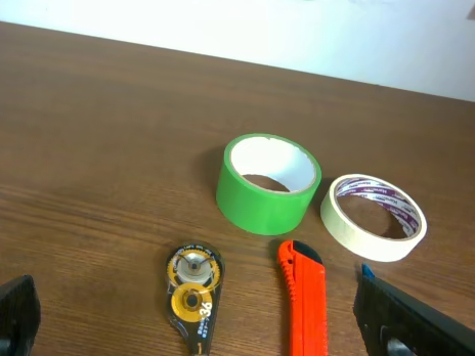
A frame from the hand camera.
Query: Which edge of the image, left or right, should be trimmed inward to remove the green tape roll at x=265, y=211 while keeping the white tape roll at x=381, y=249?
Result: left
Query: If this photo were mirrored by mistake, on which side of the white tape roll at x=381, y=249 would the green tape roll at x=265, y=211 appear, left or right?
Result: right
